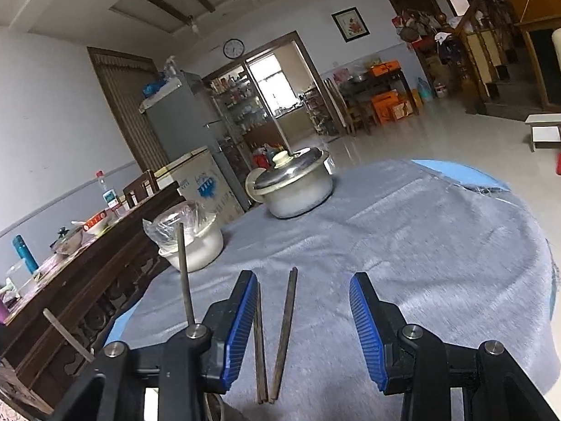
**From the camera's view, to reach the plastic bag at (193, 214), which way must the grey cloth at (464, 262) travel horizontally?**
Left

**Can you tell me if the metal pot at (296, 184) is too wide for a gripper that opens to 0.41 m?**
No

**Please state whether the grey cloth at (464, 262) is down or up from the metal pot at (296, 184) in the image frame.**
Down

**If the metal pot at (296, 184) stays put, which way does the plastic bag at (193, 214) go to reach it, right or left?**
Right

